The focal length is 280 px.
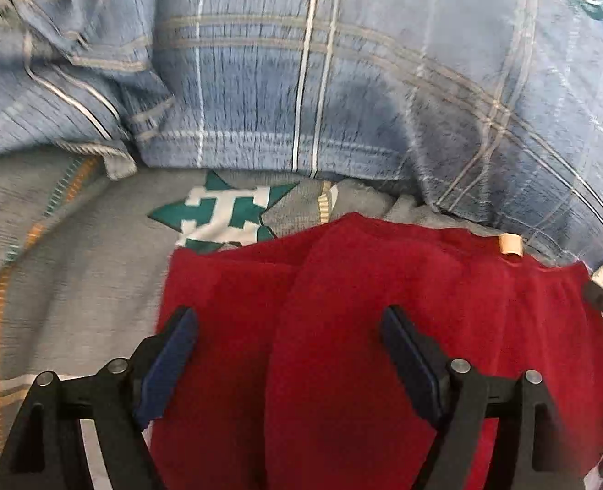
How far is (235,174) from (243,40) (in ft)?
0.320

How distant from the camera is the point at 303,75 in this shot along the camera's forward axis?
154 mm

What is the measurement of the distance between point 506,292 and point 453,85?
13.7 cm

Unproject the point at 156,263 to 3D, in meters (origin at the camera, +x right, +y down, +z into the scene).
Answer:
(-0.084, 0.012, 0.149)

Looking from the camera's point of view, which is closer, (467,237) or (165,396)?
(165,396)

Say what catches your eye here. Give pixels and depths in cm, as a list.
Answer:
- grey bedspread [50, 263]: 11.5 cm
- small red garment [348, 300]: 11.9 cm
- green star logo [229, 217]: 16.8 cm
- large blue plaid pillow [348, 71]: 14.9 cm
- tan tag [511, 246]: 17.1 cm

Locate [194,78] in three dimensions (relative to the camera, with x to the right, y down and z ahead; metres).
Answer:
(-0.071, -0.112, 0.157)

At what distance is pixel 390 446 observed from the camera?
3.38 inches

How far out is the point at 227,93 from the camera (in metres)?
0.166

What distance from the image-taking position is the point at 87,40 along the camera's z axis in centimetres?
9.6

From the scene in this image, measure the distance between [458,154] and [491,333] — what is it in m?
0.136

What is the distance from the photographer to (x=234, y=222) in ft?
0.549

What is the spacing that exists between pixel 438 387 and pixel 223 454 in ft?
0.263

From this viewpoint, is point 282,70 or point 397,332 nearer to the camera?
point 397,332

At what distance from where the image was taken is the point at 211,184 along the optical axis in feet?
0.623

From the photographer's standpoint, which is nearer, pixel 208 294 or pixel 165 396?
pixel 165 396

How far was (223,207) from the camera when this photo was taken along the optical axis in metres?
0.171

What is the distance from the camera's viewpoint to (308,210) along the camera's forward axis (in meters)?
0.184
